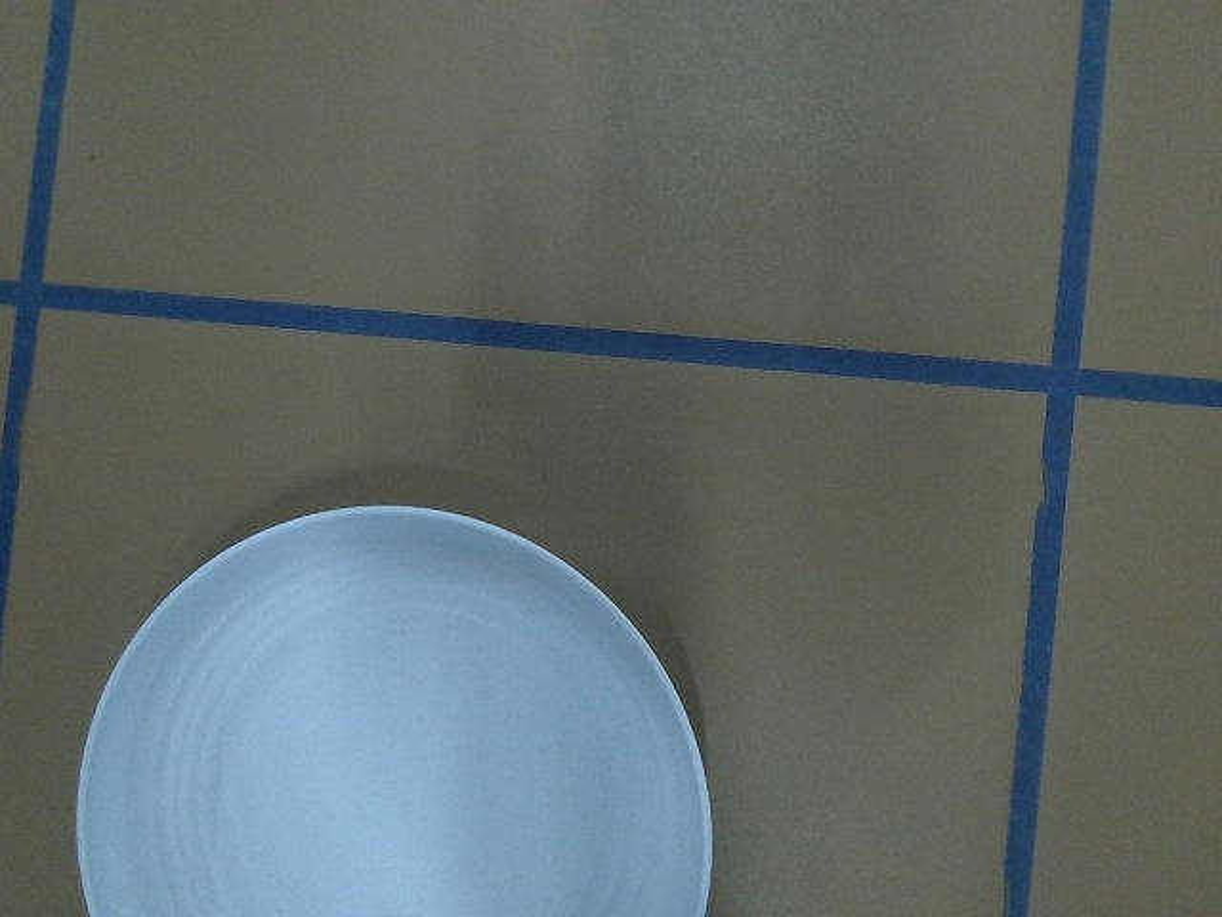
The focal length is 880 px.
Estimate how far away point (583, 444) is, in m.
0.341
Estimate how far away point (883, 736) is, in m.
0.330
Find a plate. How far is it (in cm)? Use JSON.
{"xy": [384, 711], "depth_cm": 34.1}
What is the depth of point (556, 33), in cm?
34.4
